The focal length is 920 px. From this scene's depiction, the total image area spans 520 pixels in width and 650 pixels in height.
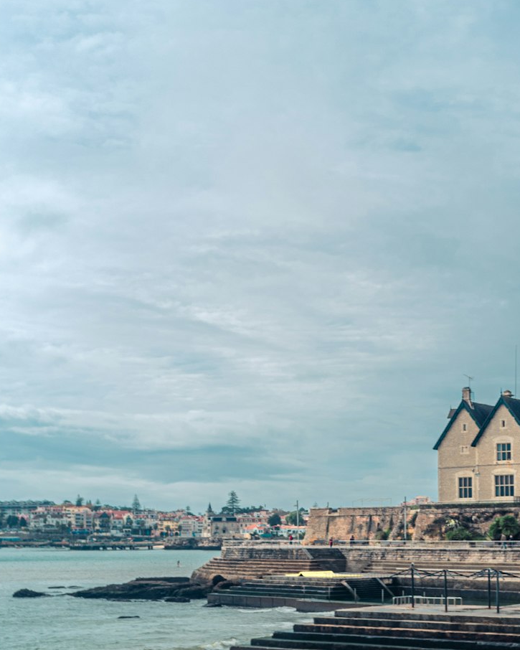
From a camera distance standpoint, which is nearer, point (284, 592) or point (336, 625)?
point (336, 625)

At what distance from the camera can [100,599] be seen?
7120cm

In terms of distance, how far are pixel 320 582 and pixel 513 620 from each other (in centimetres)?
2864

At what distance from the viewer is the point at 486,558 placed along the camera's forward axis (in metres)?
56.7

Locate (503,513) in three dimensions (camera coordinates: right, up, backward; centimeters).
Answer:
(1892, -1464, -7051)

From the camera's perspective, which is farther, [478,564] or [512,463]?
[512,463]

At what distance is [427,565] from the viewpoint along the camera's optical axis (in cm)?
5910

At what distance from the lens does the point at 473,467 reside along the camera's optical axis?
3035 inches

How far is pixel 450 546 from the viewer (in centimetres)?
6090

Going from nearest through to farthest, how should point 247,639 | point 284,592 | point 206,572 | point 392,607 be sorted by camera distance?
point 392,607 → point 247,639 → point 284,592 → point 206,572

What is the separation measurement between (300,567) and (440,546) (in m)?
9.67

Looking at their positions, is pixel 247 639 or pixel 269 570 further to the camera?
pixel 269 570

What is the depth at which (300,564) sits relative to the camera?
6321cm

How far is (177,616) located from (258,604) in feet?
16.7

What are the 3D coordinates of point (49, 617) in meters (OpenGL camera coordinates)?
(-13.23, -18.39, -57.90)

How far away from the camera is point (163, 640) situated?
139 feet

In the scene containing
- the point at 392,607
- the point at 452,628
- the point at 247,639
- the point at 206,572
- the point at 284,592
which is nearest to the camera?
the point at 452,628

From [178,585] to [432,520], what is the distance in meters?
21.2

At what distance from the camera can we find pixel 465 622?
28.0m

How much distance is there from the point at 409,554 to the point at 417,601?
19754 millimetres

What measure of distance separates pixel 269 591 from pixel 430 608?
25.8 meters

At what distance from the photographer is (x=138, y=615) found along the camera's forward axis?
5684 centimetres

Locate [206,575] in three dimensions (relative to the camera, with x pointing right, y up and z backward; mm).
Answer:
(-4064, -19215, -70399)
